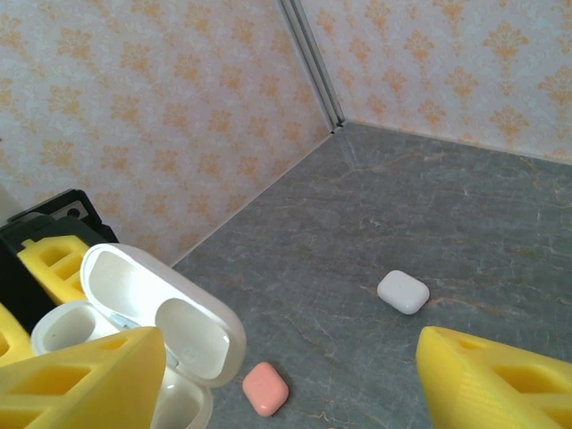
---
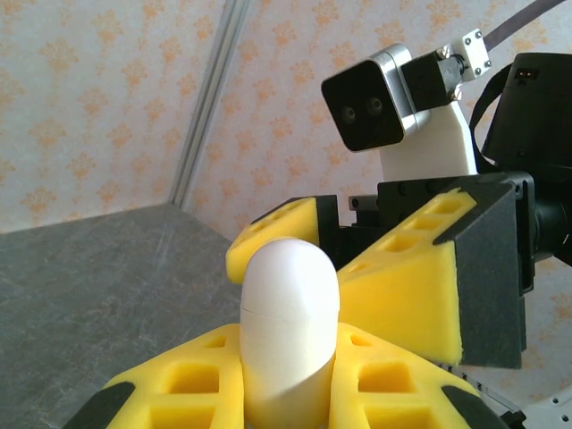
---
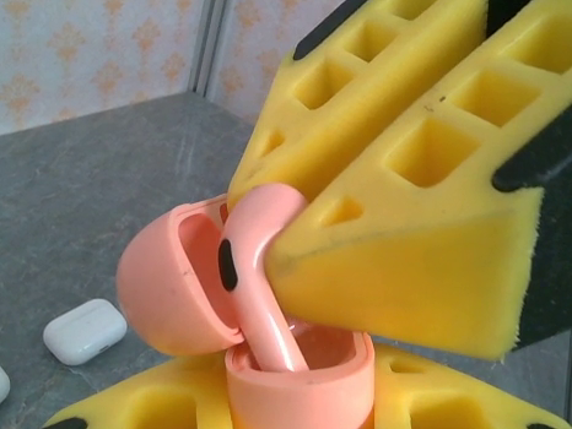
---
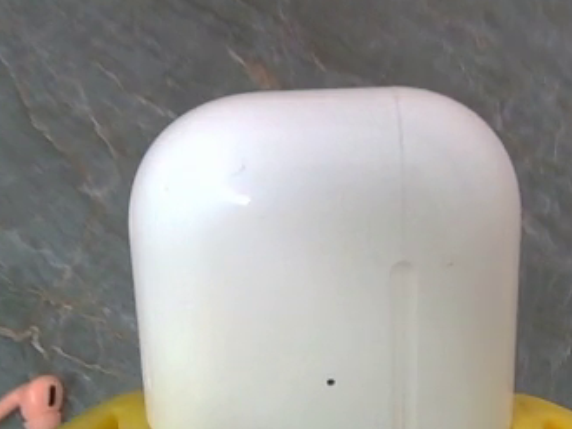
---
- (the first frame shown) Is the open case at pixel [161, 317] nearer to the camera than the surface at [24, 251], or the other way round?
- The open case at pixel [161, 317].
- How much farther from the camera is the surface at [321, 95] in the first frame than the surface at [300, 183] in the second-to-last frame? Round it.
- 30 inches.
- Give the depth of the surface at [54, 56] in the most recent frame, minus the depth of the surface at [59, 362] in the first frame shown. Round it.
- 11 inches.
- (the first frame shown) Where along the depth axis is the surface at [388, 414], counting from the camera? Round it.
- 14 inches.
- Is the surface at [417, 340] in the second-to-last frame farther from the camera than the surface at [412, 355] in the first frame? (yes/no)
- No.
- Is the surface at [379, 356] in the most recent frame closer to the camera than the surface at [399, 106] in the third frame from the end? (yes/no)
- Yes.
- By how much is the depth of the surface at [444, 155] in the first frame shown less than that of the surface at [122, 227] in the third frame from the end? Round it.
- 4 inches.
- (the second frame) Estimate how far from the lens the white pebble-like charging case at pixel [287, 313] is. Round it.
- 3 inches.
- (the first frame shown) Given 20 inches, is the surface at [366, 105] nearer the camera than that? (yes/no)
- No.
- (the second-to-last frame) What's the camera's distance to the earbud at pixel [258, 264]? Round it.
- 3 inches.
